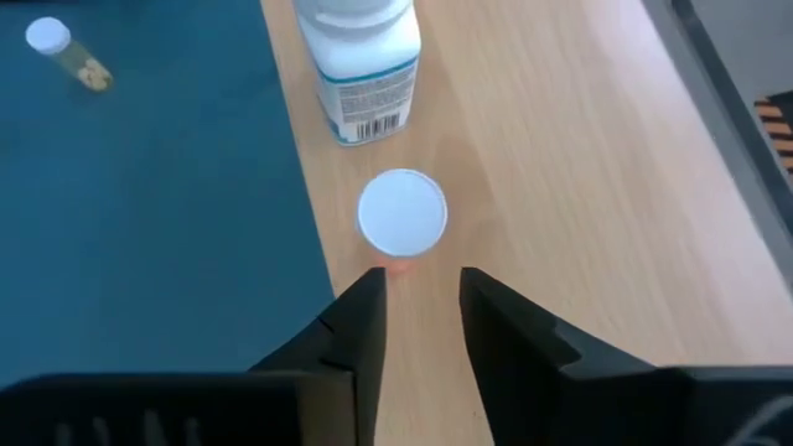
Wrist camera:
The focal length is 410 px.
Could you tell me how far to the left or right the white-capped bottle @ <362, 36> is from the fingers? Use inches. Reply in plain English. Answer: The side-to-side move that centers the gripper on the white-capped bottle @ <362, 36> is 0.8 inches to the left.
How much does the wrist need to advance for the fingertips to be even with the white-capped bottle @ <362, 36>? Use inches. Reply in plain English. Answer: The gripper's remaining advance to be level with the white-capped bottle @ <362, 36> is 1.6 inches.
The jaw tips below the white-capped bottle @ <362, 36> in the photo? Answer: Yes.
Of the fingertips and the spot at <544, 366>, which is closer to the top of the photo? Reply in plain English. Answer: The fingertips are closer to the top edge than the spot at <544, 366>.
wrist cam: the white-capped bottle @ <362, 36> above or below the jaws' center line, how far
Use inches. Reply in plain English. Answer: According to the wrist camera, the white-capped bottle @ <362, 36> sits relative to the claw's center line at 2.6 inches up.
